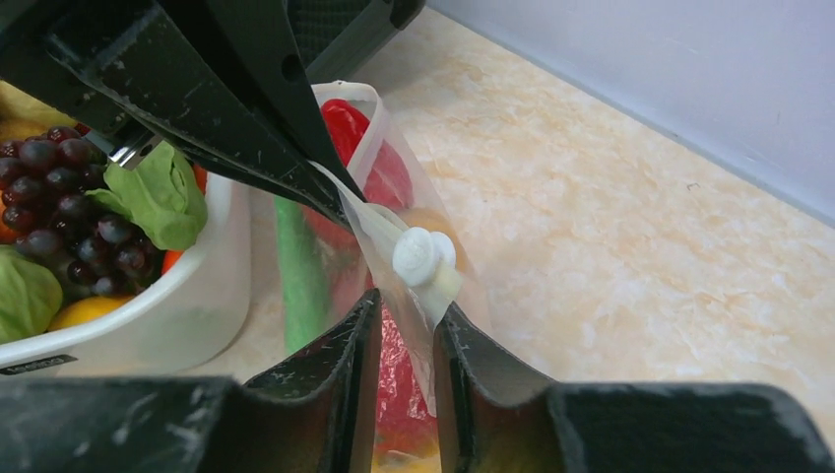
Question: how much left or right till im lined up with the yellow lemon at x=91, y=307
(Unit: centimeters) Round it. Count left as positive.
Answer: 26

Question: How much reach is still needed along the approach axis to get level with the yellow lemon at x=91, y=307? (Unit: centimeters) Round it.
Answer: 10

